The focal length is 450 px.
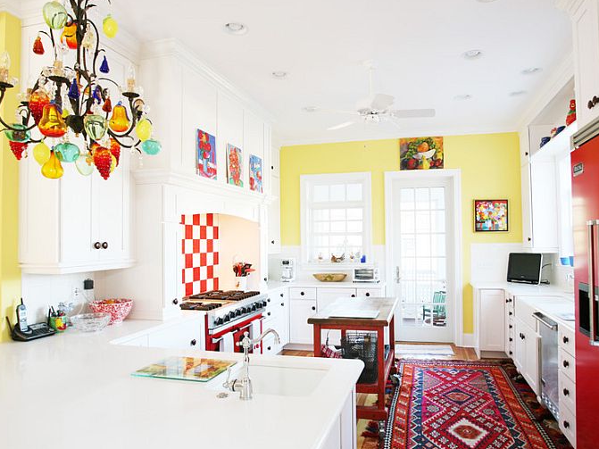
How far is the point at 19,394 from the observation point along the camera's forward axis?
1.71 metres

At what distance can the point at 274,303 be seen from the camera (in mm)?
5202

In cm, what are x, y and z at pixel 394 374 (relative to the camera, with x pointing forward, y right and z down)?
(451, 95, 150)

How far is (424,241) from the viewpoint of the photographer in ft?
20.1

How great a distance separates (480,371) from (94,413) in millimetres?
4254

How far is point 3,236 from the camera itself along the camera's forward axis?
2.65m

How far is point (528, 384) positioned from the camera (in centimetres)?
424

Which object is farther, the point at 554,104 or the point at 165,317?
the point at 554,104

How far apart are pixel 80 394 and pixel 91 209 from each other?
1.58 m

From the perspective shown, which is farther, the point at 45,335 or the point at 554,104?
the point at 554,104

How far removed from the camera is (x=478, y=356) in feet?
17.5

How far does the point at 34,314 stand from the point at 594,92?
3.45 m

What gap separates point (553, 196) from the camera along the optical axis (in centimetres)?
499

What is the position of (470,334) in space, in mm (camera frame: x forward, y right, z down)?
(5817, 2231, 1426)

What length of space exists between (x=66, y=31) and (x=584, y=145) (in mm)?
2541

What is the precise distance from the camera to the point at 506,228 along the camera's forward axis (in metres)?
5.73

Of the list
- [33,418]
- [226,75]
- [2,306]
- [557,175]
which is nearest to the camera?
[33,418]

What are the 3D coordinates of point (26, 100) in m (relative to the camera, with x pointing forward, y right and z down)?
(1.68, -1.01, -0.46)

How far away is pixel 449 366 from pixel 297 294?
1.99 m

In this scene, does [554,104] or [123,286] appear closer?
[123,286]

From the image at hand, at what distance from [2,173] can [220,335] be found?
1.89 metres

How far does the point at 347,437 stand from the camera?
1.93 m

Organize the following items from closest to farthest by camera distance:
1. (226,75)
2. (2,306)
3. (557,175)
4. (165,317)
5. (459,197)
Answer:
(2,306), (165,317), (226,75), (557,175), (459,197)
